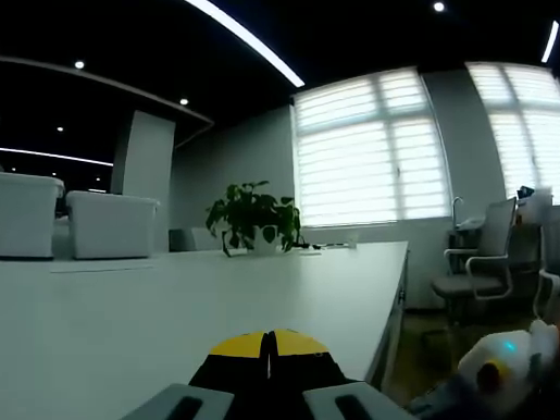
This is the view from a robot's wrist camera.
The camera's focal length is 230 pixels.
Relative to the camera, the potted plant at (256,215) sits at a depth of 96.5 cm.
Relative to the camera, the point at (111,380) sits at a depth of 7.2 cm.
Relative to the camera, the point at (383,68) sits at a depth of 232.8 cm.
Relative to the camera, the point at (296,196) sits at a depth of 288.8 cm.
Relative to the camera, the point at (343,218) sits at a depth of 259.0 cm.
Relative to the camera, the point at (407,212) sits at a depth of 218.6 cm.
